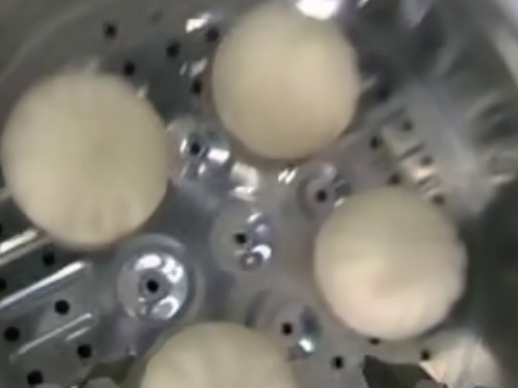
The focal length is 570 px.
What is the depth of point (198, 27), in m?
0.30
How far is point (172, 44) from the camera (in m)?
0.30
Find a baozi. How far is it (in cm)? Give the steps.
Pixel: (217, 376)
Edges: (142, 371), (291, 371)
Apparent size = 291 - 142 = 149 px
Real size ~ 6.7 cm
Depth = focal length * real size / apparent size = 570 * 6.7 / 149 = 25.6 cm
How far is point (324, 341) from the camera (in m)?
0.30
